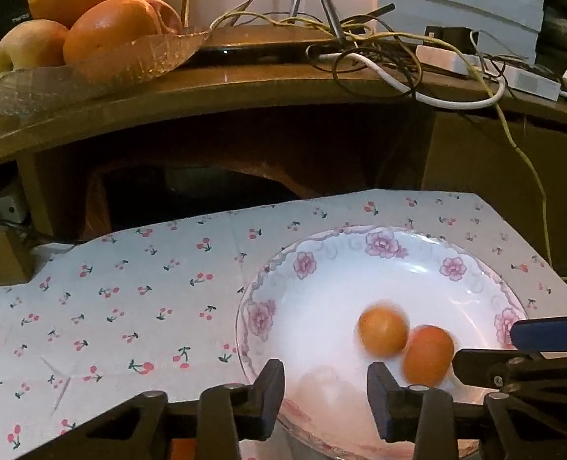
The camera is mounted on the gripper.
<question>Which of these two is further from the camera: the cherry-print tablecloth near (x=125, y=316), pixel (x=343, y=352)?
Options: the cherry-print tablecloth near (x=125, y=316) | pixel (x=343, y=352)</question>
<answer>the cherry-print tablecloth near (x=125, y=316)</answer>
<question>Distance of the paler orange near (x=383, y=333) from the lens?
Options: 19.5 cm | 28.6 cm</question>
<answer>19.5 cm</answer>
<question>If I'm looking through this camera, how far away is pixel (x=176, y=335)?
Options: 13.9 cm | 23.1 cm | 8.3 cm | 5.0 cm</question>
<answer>23.1 cm</answer>
